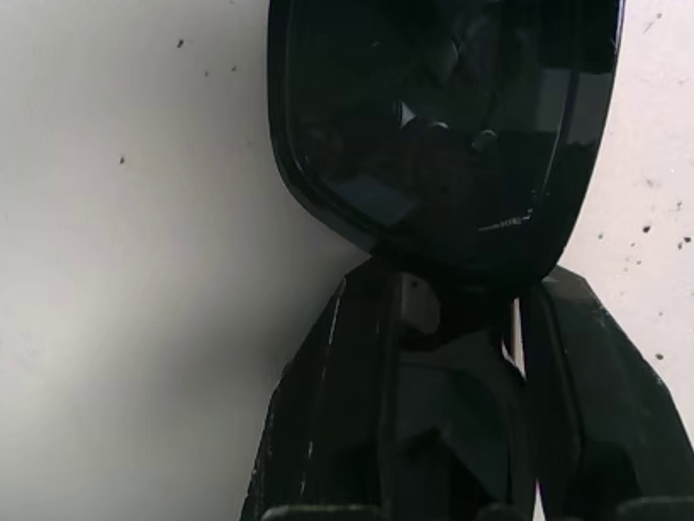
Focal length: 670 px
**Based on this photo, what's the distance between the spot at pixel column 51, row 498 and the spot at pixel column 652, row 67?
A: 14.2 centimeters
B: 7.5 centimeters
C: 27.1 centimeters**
A

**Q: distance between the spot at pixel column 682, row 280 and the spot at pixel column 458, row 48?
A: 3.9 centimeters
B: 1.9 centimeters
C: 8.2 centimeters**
C

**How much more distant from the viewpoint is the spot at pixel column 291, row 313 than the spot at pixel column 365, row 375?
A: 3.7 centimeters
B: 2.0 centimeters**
A

